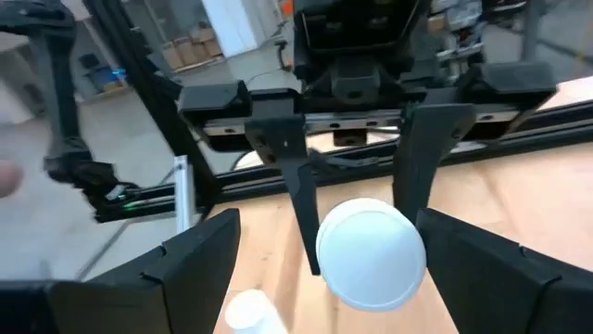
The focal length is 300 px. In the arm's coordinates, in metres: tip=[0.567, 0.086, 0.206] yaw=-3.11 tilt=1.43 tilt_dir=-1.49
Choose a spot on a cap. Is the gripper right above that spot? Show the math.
Cap: pixel (372, 252)
Where the gripper would land: (326, 218)
Error right in the picture ≈ 0.013 m
Error up in the picture ≈ -0.014 m
Picture right, in the arm's axes = (cos(yaw), sin(yaw)) = (cos(-3.11), sin(-3.11)) = (-1.000, -0.032)
Picture up, in the arm's axes = (-sin(yaw), cos(yaw)) = (0.032, -1.000)
Move = error right × picture right + error up × picture up = 0.013 × (-1.000, -0.032) + (-0.014) × (0.032, -1.000) = (-0.013, 0.014) m
Target = tip + move = (0.567, 0.086) + (-0.013, 0.014) = (0.554, 0.100) m
Length of the move = √((-0.013)² + 0.014²) = 0.019 m
Lined up (within 0.02 m)? 0.019 < 0.02, so yes
